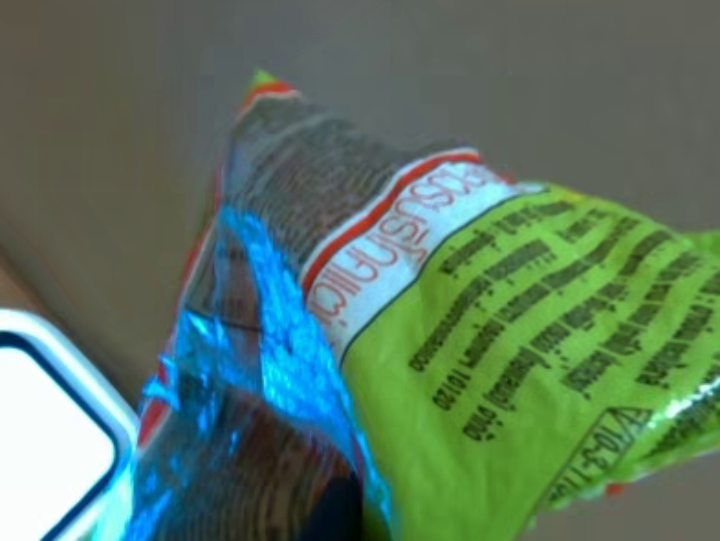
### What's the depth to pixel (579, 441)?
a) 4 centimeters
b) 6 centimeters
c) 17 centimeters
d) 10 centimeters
b) 6 centimeters

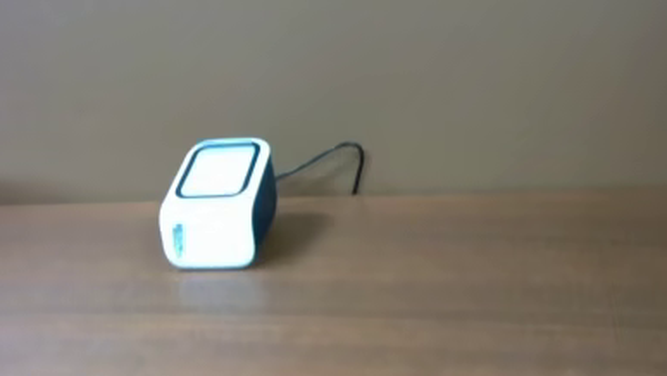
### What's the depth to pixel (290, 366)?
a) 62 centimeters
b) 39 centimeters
b) 39 centimeters

